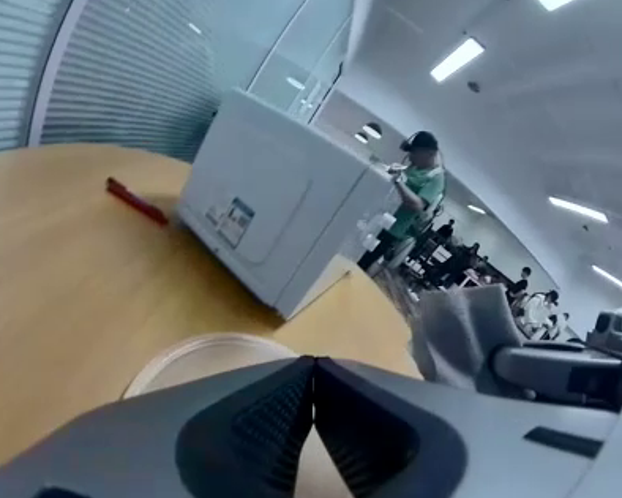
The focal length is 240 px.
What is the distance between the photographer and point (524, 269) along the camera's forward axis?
384.2 centimetres

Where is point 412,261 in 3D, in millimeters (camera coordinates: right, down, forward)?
(1738, 220, 3894)

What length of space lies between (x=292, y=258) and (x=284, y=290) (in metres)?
0.05

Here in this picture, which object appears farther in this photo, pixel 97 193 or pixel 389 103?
pixel 389 103

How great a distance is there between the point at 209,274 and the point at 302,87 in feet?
7.50

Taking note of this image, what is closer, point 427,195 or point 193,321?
point 193,321

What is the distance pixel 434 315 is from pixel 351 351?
25.0 cm

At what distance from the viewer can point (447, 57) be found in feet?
6.80

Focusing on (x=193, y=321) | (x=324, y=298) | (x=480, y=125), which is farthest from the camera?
(x=480, y=125)

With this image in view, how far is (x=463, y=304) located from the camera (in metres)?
0.17

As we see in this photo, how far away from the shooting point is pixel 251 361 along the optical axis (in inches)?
10.51

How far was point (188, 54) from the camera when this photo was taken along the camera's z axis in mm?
633

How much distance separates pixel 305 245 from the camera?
0.31 metres

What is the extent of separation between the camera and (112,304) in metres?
0.22

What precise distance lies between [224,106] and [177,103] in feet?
2.15

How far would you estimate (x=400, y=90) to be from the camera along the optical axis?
329.5 cm

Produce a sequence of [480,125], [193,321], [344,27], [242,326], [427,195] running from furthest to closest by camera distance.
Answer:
1. [480,125]
2. [344,27]
3. [427,195]
4. [242,326]
5. [193,321]

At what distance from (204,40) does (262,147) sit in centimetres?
75.7

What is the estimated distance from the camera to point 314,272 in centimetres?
31.0

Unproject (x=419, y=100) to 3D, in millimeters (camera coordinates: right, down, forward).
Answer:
(1760, -2402, 3300)

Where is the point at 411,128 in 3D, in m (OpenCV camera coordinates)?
(1.681, -2.004, 3.565)

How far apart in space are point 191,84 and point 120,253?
2.746ft

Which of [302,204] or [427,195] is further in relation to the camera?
[427,195]
